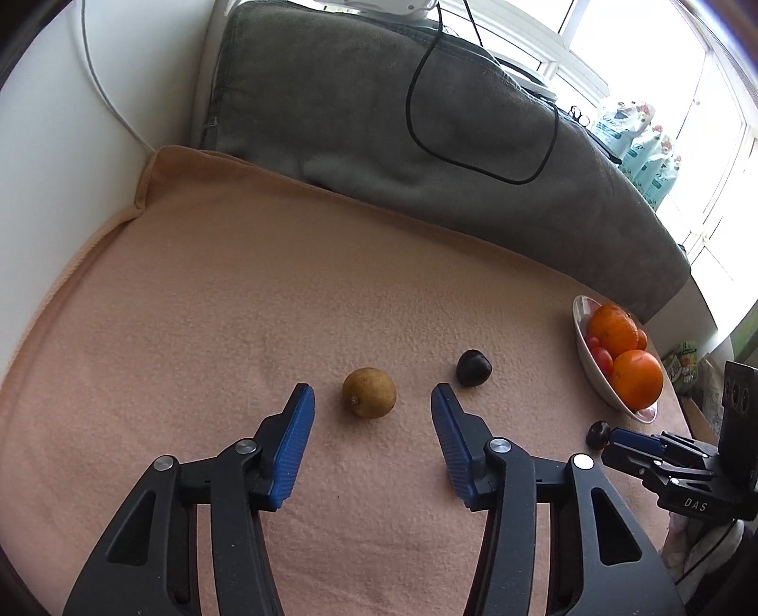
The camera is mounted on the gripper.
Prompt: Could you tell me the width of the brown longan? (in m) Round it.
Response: 0.03 m

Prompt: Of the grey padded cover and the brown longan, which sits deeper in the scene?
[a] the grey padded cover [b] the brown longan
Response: [a]

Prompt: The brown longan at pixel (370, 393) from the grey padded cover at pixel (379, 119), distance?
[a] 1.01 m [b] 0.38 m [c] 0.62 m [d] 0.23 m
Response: [d]

